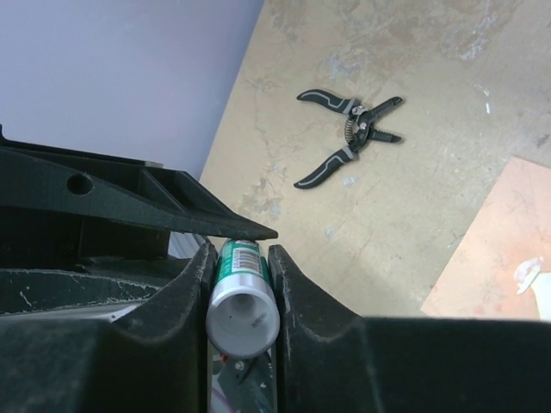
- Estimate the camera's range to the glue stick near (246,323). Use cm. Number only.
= 9.8
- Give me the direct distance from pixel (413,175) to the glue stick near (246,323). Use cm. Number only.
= 33.5
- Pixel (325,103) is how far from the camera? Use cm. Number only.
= 48.1
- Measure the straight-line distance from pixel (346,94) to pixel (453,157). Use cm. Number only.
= 16.0
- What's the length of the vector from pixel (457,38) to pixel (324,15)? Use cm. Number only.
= 20.1
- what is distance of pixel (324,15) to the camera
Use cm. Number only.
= 50.8
